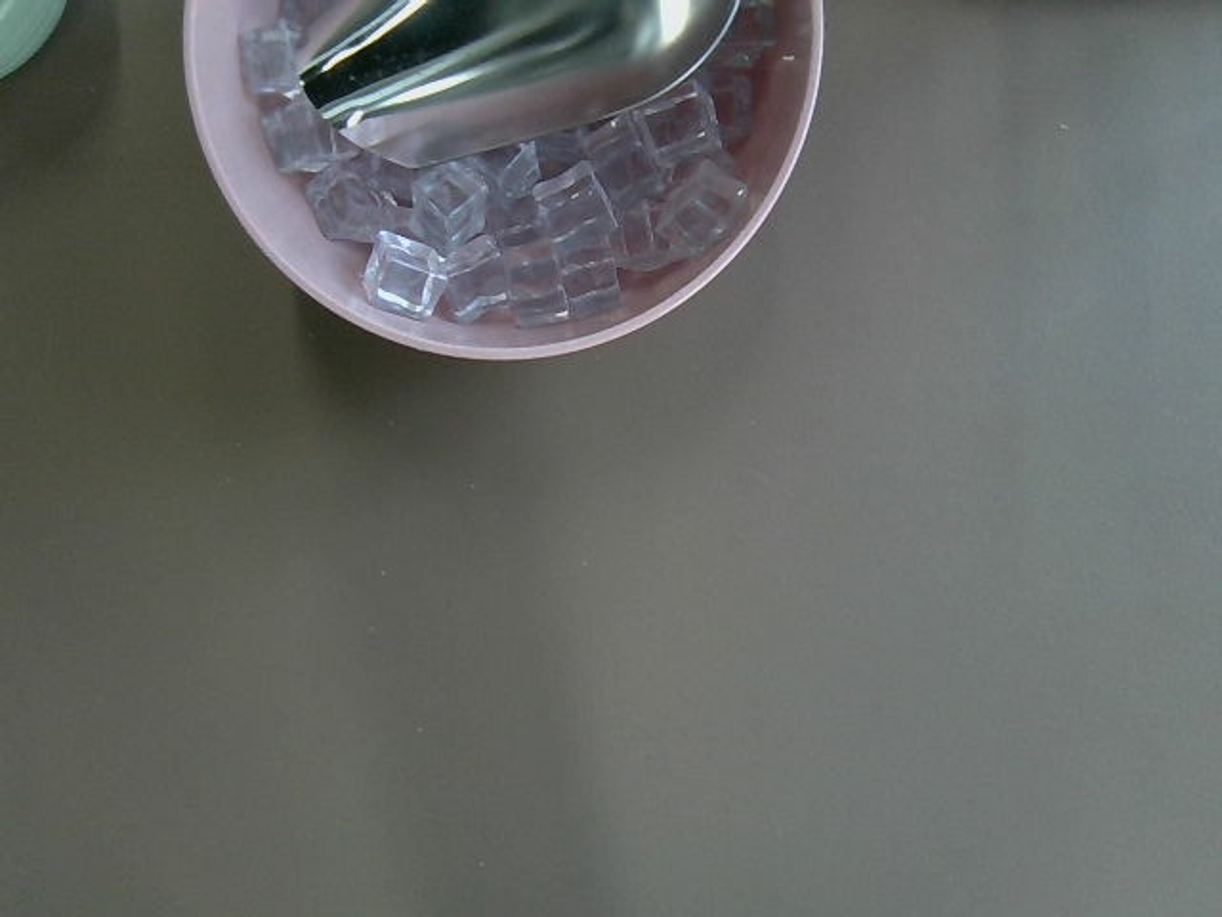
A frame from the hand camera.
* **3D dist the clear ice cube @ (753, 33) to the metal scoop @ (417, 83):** 11.3 centimeters.
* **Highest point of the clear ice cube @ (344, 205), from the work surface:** 5.7 centimeters.
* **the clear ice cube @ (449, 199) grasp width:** 2.5 centimeters.
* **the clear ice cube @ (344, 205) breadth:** 2.9 centimeters.
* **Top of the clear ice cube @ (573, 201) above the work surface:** 5.5 centimeters.
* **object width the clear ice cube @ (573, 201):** 2.4 centimeters.
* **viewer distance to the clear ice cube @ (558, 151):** 31.0 centimeters.
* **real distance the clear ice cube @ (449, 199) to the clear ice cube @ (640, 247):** 6.8 centimeters.
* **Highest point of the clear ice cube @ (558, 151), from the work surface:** 5.6 centimeters.
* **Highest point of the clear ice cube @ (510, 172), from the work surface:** 5.9 centimeters.
